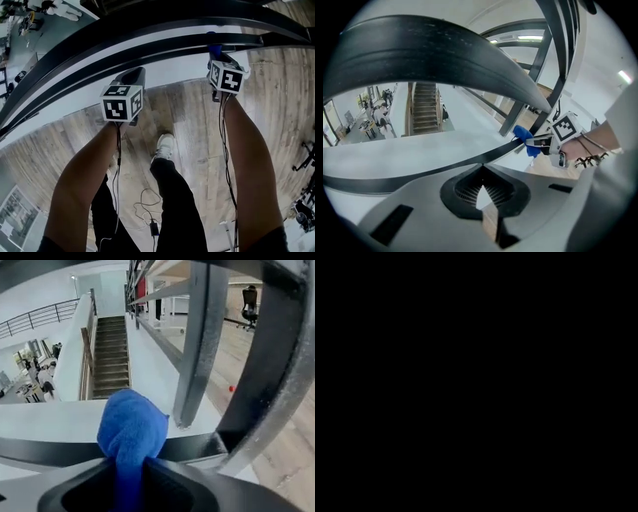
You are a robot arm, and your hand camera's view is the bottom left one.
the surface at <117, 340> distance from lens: 4.47 meters
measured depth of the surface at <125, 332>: 4.64 meters
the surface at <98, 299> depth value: 5.66 meters
